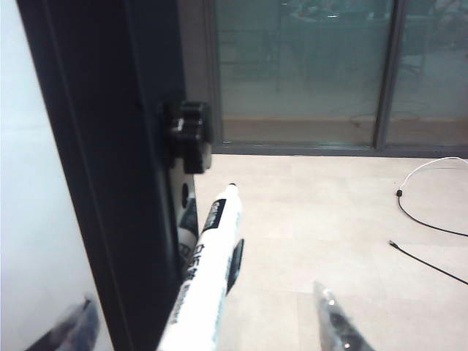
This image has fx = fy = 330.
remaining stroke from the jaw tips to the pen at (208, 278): 0.015 m.
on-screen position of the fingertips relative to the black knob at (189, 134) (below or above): Below.
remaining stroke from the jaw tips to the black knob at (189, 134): 0.027 m.
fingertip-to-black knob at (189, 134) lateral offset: Left 0.006 m.
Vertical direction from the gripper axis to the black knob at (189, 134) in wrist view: Up.
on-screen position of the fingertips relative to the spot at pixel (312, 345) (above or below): Above.
